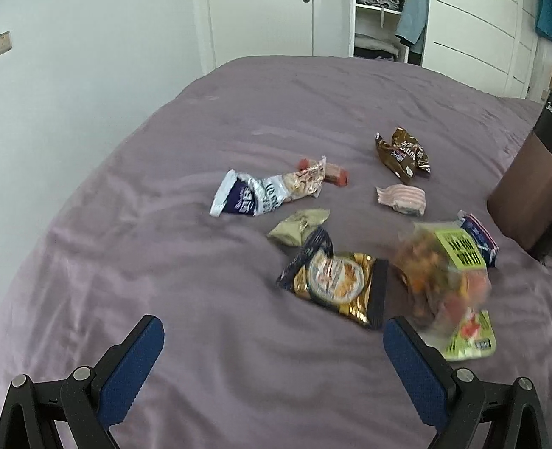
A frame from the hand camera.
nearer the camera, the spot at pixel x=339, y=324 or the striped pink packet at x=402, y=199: the spot at pixel x=339, y=324
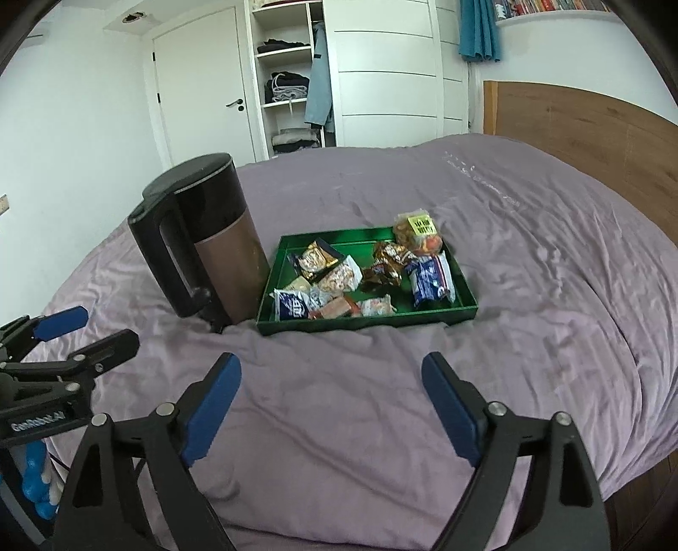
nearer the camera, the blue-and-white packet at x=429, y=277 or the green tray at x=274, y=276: the blue-and-white packet
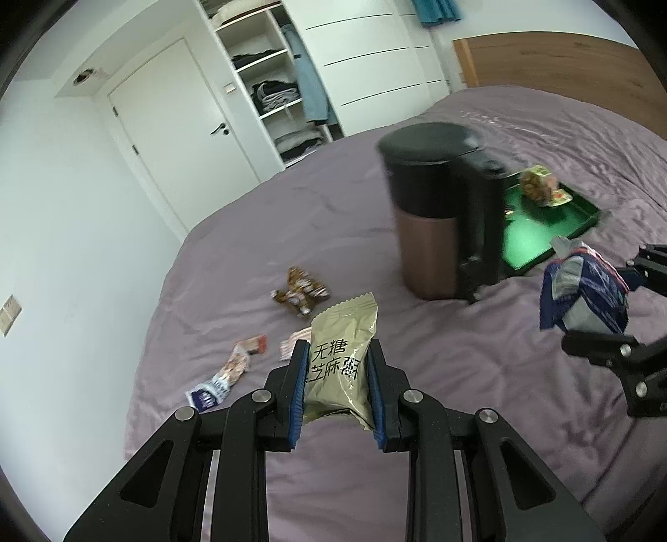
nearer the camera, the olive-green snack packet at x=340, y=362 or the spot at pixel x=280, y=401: the spot at pixel x=280, y=401
